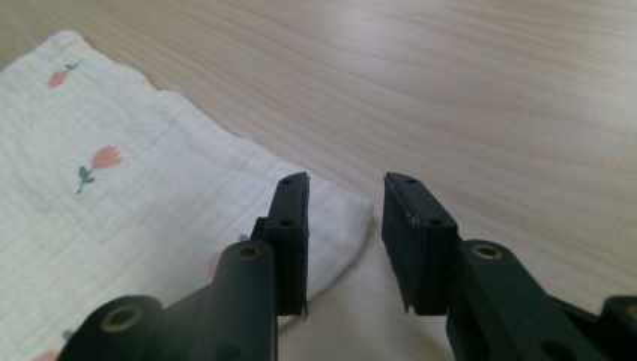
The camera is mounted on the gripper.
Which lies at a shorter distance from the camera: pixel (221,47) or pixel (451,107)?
pixel (451,107)
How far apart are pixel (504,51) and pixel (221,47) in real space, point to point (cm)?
16.0 cm
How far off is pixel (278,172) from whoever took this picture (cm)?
14.8 cm
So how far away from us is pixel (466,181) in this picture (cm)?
13.0 cm
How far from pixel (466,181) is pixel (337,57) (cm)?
9.7 cm
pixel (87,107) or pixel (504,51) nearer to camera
pixel (504,51)
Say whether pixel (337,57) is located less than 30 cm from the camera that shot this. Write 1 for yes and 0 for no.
1
